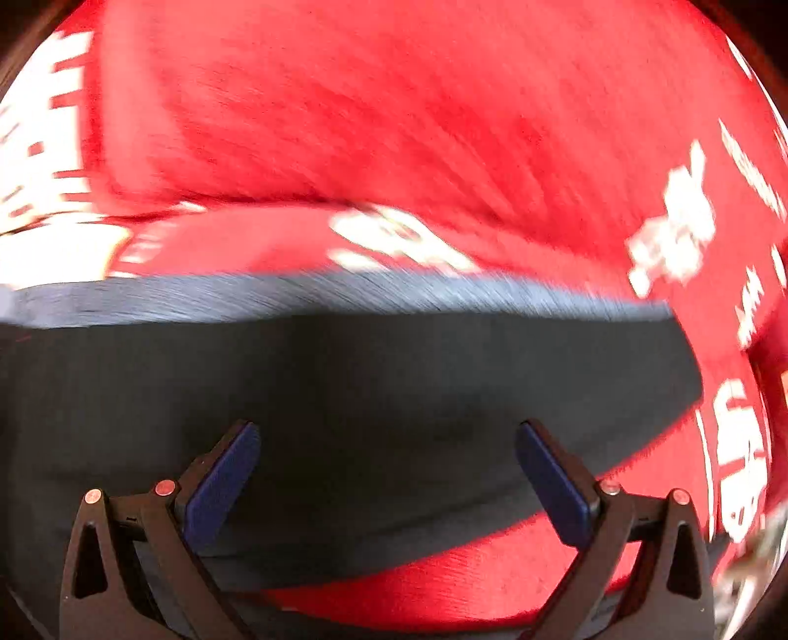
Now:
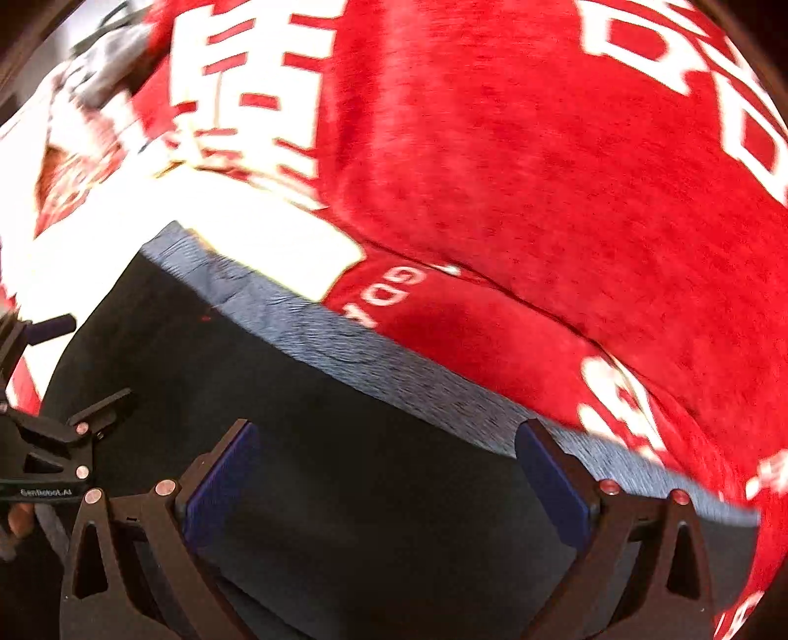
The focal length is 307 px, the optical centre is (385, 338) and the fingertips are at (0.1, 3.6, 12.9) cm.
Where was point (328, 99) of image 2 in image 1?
[85, 122]
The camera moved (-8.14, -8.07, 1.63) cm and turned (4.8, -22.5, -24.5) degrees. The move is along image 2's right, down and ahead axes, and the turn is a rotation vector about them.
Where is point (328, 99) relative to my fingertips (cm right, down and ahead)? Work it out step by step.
Match in image 1: (85, 122)
Lens distortion: too large to triangulate
Estimated depth ≈ 19.5 cm
Right of the camera ≈ -4.8 cm
Down from the camera ≈ -20.1 cm
Offset = (right, down, depth) - fingertips = (-4.8, -20.1, 19.5) - (0.1, 3.6, 12.9) = (-4.9, -23.7, 6.6) cm
Is that point where the fingertips would close? no
